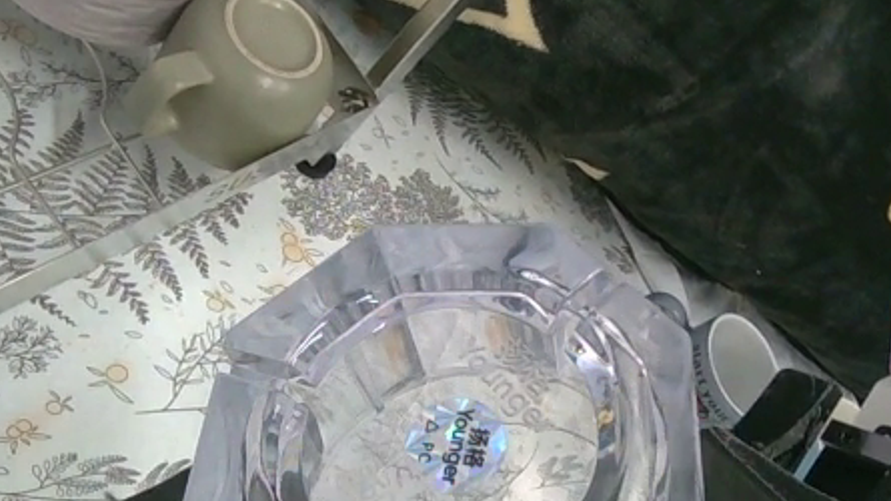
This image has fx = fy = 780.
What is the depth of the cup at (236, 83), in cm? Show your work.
Actual size ~ 7.2 cm
Edges: (191, 151), (293, 0)
Apparent size = sqrt((293 - 191)**2 + (151 - 0)**2) = 182 px
Depth = focal length * actual size / apparent size = 780 * 7.2 / 182 = 30.9 cm
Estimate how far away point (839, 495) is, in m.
0.251
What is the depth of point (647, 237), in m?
0.586
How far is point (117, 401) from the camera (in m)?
0.320
